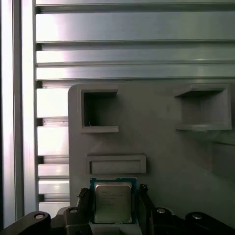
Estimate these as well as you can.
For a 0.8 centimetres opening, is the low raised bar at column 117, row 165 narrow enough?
No
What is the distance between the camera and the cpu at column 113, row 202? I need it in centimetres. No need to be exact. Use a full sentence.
The cpu at column 113, row 202 has a depth from the camera of 15 centimetres.
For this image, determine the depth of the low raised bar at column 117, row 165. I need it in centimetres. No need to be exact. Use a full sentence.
The low raised bar at column 117, row 165 sits 19 centimetres from the camera.
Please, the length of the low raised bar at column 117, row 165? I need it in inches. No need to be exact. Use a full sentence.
Measured end to end, the low raised bar at column 117, row 165 is approximately 2 inches.
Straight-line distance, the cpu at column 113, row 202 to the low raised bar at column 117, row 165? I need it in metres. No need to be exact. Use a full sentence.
Measured point to point, the cpu at column 113, row 202 and the low raised bar at column 117, row 165 are 0.04 metres apart.
